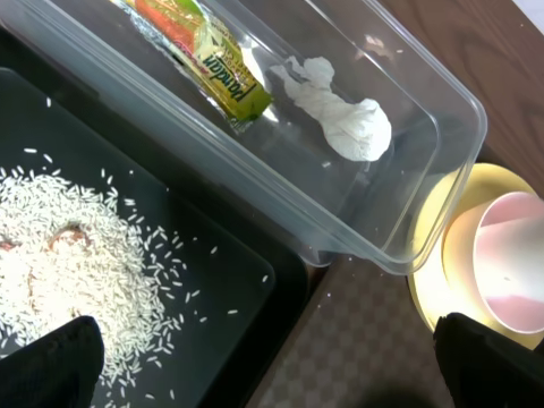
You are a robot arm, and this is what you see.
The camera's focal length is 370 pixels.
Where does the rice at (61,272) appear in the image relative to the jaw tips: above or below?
In the image, the rice at (61,272) is above the jaw tips.

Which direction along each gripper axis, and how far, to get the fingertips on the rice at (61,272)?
You'd move 13.2 centimeters left, 7.1 centimeters down and 12.2 centimeters forward.

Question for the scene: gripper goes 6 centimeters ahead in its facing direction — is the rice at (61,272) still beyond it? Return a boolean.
True

